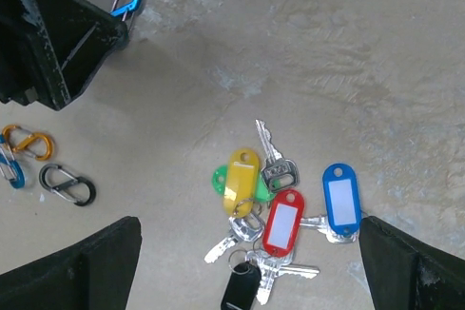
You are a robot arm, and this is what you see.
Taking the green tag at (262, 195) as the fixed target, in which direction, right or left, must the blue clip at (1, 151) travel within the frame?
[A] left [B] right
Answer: [B]
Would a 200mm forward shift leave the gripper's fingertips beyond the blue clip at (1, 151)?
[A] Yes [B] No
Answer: [A]
